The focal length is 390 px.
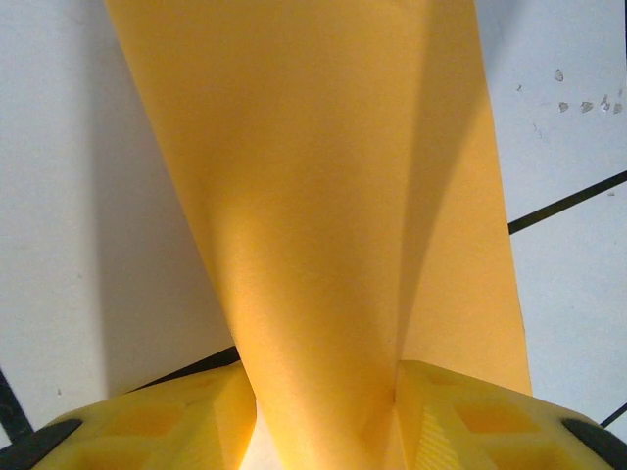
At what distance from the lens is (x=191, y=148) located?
3.08 inches

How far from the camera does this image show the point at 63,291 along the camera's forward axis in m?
0.073

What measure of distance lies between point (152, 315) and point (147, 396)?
1.6cm

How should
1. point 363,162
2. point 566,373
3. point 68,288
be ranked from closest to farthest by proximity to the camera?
1. point 68,288
2. point 363,162
3. point 566,373

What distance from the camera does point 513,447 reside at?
5.8 centimetres

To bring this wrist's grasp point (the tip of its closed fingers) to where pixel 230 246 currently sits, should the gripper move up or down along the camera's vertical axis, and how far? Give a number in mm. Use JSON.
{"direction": "up", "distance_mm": 32}

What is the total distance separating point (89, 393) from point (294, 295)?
0.047 metres

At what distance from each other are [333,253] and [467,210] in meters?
0.045

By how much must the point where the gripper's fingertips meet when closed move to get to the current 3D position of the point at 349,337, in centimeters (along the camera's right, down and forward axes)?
(0.8, -0.9, 0.4)

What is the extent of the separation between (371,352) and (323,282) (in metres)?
0.025

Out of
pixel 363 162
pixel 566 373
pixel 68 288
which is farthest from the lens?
pixel 566 373

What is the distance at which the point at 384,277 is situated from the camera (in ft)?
0.333

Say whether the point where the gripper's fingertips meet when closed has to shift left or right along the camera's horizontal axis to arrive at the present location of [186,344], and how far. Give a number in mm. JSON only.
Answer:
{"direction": "left", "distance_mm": 29}

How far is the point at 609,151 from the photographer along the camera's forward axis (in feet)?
0.448

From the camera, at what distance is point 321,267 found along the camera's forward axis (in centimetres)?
9.3

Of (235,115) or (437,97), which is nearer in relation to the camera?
(235,115)

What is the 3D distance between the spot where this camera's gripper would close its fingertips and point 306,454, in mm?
22

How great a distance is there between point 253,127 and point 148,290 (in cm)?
4.0

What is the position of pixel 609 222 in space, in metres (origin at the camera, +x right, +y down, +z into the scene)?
(0.111, -0.005, 0.143)

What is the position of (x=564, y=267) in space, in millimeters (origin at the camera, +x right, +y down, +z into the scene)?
(89, 11, 135)

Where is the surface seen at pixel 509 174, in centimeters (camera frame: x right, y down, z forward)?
(6.1, -1.9, 11.8)

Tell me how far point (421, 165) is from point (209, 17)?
61 mm

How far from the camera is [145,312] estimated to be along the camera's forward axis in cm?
8.0

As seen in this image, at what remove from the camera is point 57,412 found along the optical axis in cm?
7.6

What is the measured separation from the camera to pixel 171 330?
0.272 ft

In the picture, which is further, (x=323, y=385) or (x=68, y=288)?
(x=323, y=385)
